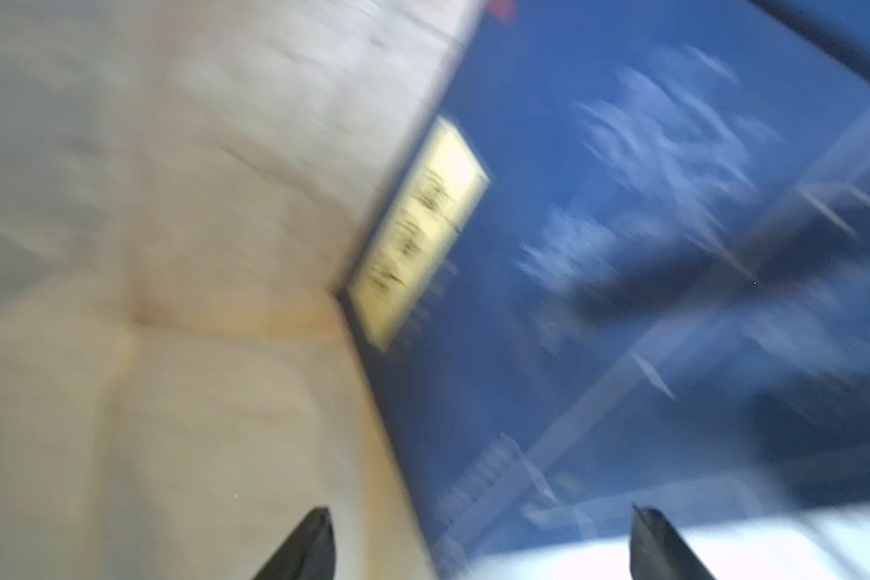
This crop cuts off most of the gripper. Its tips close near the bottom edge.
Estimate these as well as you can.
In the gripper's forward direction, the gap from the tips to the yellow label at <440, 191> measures 4.4 in.
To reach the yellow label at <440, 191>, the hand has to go left.
